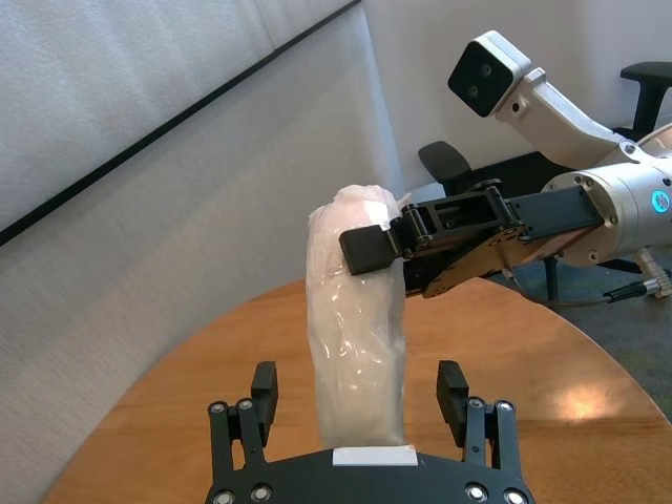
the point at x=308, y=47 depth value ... 884 mm
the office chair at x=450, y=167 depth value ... 1033 mm
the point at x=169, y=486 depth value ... 405 mm
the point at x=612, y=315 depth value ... 1255 mm
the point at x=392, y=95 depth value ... 1154 mm
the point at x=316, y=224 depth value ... 202 mm
